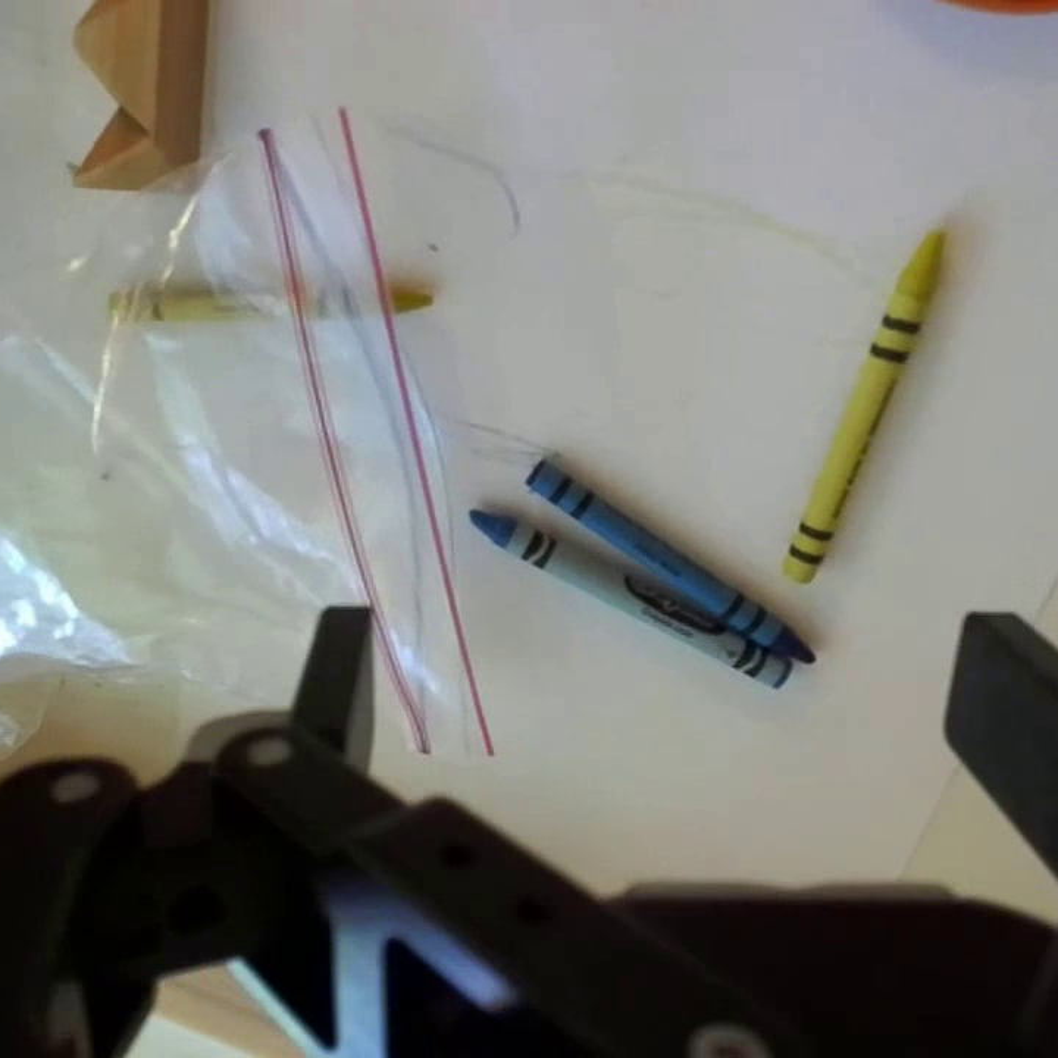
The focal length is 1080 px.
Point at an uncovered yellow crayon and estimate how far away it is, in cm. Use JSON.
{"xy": [860, 419], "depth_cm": 23.9}
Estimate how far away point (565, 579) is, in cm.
27.6
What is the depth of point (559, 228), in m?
0.243
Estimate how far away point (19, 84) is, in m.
0.261
